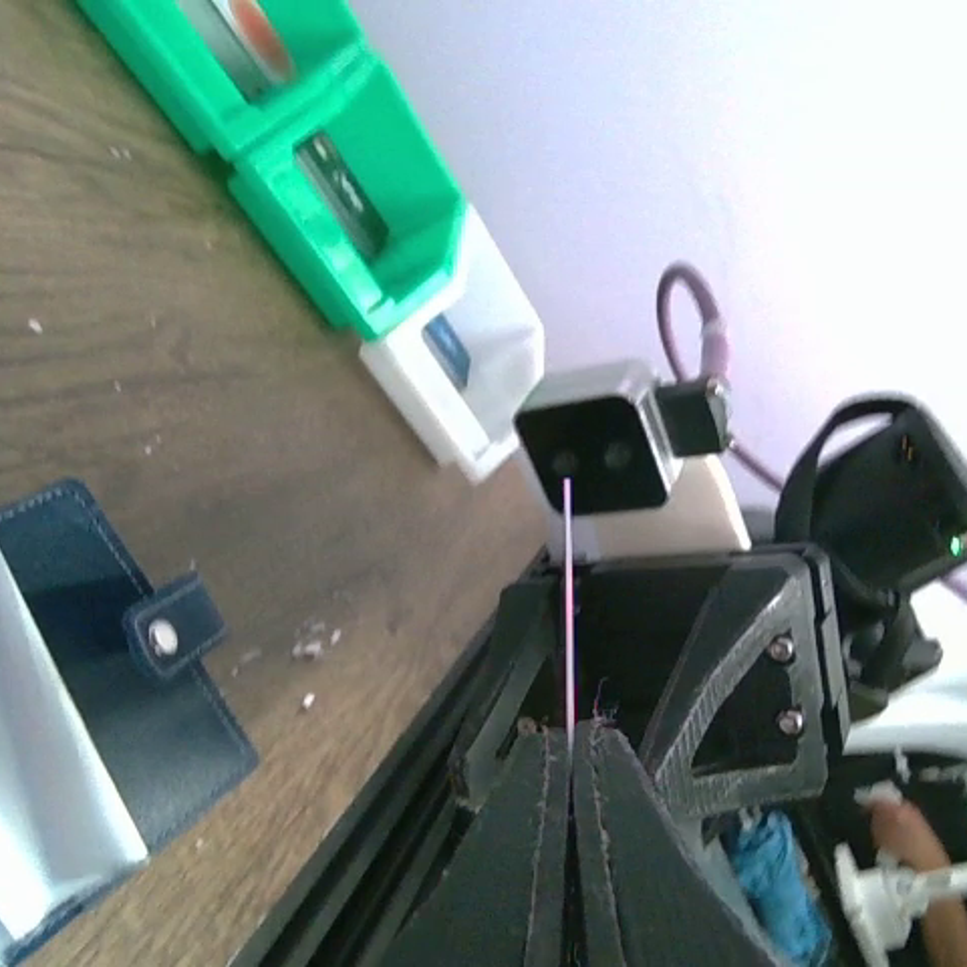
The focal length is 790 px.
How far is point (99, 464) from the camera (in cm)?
28.8
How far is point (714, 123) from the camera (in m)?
0.68
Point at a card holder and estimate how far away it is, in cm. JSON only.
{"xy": [129, 643], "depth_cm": 20.1}
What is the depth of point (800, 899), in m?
0.84
